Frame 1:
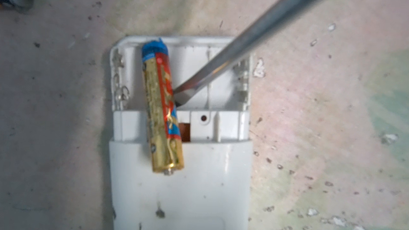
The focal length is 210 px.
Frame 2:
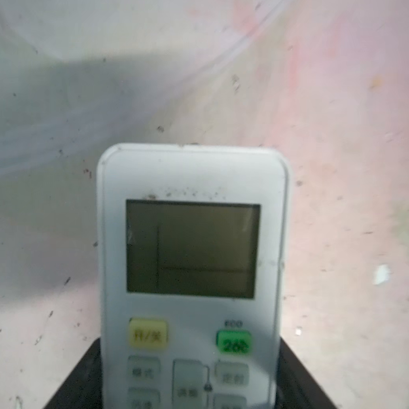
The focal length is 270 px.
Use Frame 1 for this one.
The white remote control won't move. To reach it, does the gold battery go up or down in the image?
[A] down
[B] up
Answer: [A]
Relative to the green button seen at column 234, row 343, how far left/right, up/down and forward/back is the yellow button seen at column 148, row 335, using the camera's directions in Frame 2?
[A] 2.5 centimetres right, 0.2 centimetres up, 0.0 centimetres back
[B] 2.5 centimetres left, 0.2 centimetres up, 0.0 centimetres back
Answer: [B]
